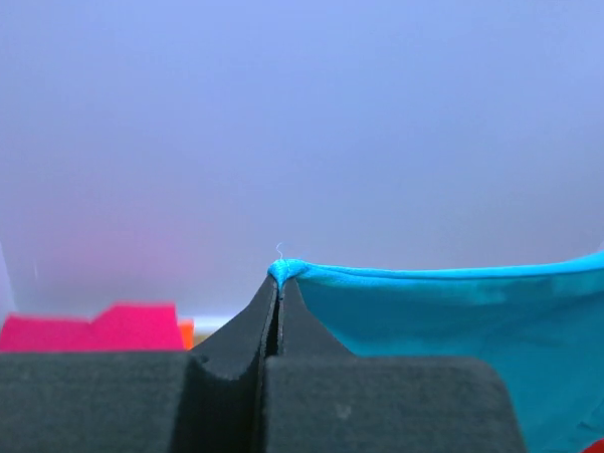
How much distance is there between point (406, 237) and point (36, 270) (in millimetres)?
669

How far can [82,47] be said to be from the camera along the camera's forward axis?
0.510 metres

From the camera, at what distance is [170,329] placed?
631 mm

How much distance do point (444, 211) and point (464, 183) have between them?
64mm

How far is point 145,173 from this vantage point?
60.9 cm

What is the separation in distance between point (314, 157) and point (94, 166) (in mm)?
340

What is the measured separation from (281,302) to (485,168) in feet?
2.387

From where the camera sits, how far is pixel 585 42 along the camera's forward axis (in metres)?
0.652

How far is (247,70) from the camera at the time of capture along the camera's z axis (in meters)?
0.567

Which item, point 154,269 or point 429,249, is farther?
point 429,249

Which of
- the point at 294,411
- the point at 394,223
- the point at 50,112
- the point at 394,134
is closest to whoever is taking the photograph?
the point at 294,411

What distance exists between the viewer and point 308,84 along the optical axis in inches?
23.44

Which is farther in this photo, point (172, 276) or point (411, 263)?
point (411, 263)

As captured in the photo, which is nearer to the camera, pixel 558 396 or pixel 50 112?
pixel 558 396

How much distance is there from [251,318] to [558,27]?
75.4 centimetres

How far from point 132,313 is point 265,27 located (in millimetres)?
489

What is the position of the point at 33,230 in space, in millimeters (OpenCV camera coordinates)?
(-428, 6, 615)

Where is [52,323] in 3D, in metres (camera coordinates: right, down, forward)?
(-0.386, 0.151, 0.595)

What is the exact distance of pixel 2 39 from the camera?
0.487 m

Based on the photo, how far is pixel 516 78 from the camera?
0.660 meters

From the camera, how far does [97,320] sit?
0.624 metres

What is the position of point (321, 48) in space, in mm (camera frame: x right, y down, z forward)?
(28, -257, 573)

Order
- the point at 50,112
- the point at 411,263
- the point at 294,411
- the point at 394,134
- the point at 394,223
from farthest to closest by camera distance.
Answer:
1. the point at 411,263
2. the point at 394,223
3. the point at 394,134
4. the point at 50,112
5. the point at 294,411
